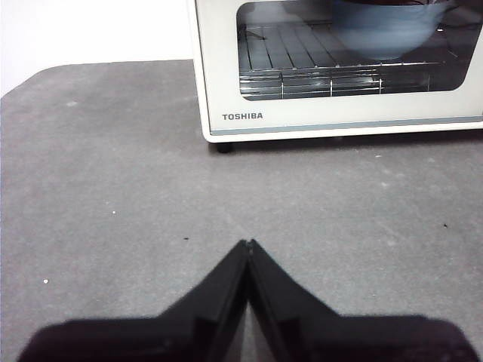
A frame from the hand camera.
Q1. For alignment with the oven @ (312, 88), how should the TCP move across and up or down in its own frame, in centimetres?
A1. Right by 6.4 cm, up by 3.8 cm.

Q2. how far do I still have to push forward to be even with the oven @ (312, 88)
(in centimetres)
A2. 24.5 cm.

